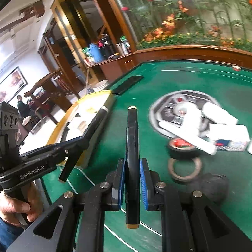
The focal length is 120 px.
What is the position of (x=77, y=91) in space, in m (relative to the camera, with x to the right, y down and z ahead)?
(-1.529, -1.091, 3.451)

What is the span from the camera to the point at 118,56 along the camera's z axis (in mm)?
1418

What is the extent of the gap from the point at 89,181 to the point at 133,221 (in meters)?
0.169

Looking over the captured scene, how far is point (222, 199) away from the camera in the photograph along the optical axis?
0.350ft

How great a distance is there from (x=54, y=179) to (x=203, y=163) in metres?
0.355

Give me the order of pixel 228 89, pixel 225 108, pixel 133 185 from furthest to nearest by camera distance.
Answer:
pixel 228 89 > pixel 225 108 > pixel 133 185

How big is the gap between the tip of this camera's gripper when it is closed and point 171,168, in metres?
0.078

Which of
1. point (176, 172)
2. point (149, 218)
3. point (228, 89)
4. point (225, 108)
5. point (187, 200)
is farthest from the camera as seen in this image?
point (228, 89)

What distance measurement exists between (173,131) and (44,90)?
969 millimetres

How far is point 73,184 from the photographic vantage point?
23.3 cm

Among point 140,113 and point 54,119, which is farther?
point 54,119

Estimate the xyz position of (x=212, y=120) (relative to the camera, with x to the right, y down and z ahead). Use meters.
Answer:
(0.181, -0.014, 0.202)

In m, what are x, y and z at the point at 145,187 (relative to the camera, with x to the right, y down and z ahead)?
(0.013, 0.044, 0.077)

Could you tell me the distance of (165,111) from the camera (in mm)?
290

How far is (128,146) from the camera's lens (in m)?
0.128

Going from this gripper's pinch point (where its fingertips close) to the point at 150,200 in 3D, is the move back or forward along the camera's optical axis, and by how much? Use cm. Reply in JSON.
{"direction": "back", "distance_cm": 6.4}

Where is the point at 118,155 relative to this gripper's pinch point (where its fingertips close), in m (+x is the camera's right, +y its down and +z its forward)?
(-0.025, 0.021, 0.123)

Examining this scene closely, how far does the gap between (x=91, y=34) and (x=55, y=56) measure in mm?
1826

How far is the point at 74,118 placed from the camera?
401 millimetres

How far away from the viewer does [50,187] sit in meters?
0.246

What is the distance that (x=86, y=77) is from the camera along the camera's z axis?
226.1 centimetres

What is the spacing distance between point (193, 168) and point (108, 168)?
0.537ft

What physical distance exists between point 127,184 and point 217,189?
0.474 ft

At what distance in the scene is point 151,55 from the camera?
122.3 centimetres

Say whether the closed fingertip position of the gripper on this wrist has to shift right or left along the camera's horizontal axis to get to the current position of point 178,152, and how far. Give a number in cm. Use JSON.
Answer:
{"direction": "right", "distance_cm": 6.9}

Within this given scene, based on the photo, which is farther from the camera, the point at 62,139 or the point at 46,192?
the point at 62,139

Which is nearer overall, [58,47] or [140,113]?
[140,113]
